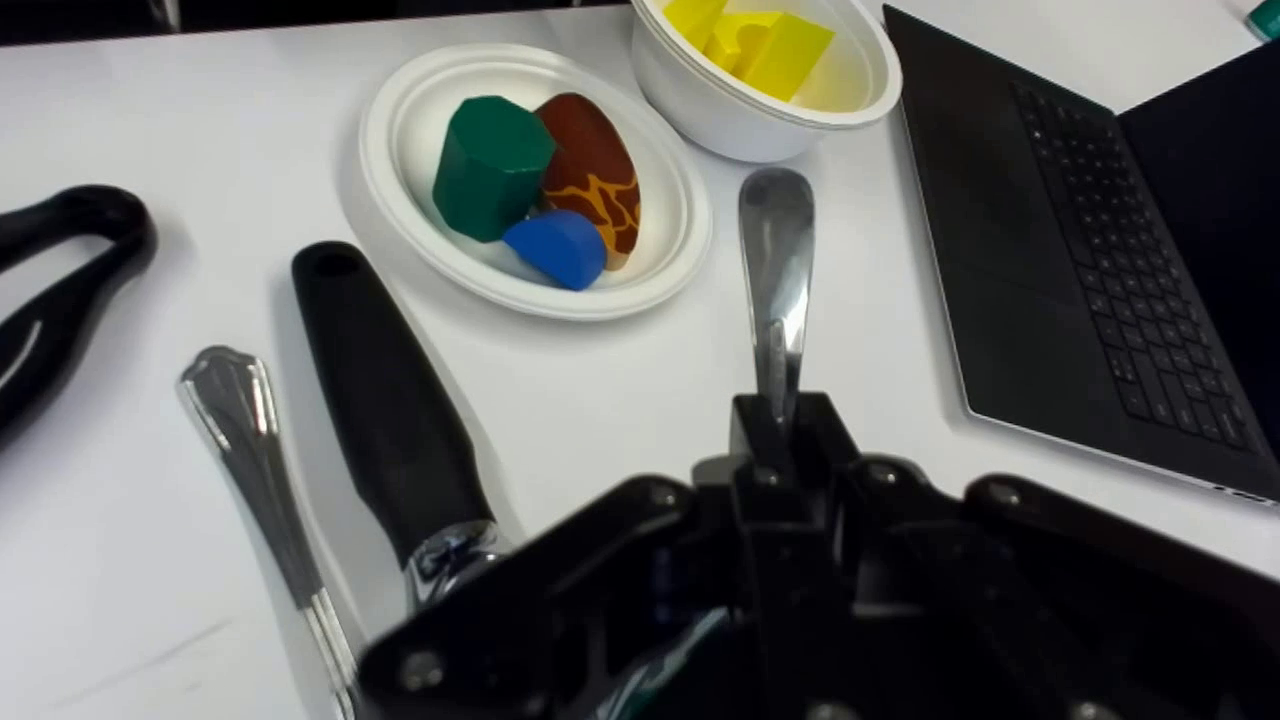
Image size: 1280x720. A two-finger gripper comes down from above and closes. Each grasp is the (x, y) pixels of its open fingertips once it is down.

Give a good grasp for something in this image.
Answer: [[290, 435], [465, 385]]

